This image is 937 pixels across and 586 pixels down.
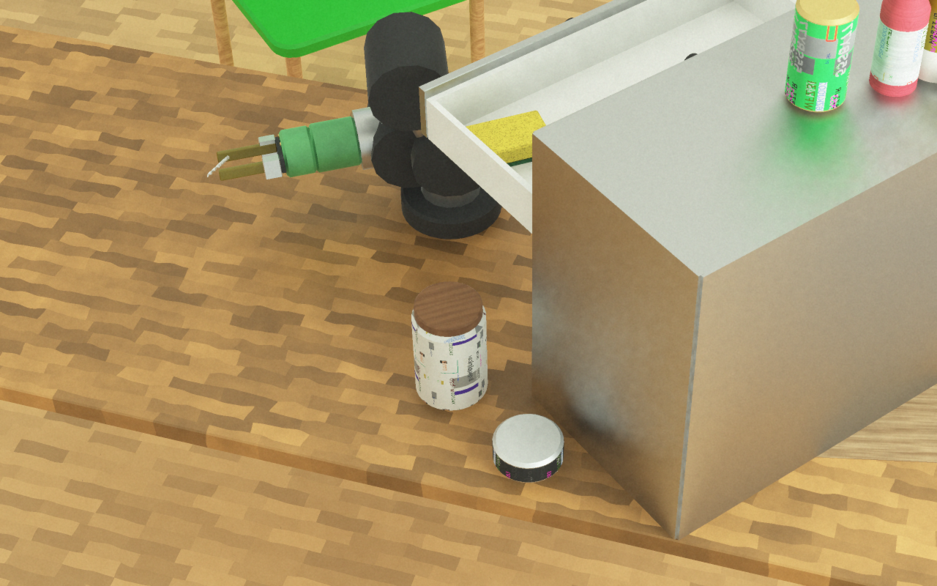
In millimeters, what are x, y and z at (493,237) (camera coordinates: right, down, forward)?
(33, -75, 2416)

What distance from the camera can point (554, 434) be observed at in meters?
2.116

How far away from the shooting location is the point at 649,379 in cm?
192.7

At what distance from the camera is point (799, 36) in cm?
187.2

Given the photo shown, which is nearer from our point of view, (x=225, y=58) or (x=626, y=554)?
(x=626, y=554)

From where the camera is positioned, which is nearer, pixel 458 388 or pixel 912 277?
pixel 912 277

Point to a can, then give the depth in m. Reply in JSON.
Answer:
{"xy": [820, 53], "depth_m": 1.869}

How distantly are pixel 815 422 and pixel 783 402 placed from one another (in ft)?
0.310

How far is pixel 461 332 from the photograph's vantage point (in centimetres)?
210.0

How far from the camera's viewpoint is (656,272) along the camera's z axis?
1815mm

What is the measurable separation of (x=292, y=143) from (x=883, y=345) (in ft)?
2.659

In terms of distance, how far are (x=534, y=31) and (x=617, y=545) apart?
56.59 inches

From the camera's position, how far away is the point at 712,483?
2010 millimetres

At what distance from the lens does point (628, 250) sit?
1846 mm

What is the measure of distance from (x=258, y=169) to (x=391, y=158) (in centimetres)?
17.6

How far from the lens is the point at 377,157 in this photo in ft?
7.718

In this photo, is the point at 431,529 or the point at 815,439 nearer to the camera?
the point at 815,439

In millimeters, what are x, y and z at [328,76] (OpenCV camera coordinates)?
(-305, -471, 3876)
